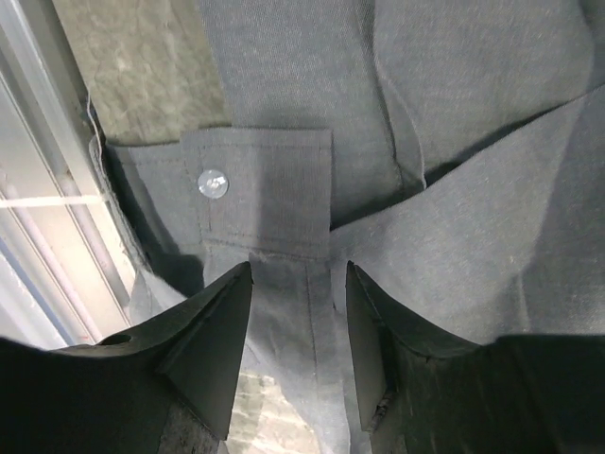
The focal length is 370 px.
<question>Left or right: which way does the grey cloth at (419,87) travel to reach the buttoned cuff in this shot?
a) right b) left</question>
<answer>b</answer>
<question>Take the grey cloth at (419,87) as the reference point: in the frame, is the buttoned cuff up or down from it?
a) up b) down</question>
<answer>b</answer>
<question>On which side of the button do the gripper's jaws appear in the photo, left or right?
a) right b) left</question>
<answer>a</answer>
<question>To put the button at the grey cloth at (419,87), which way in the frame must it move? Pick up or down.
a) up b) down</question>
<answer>a</answer>
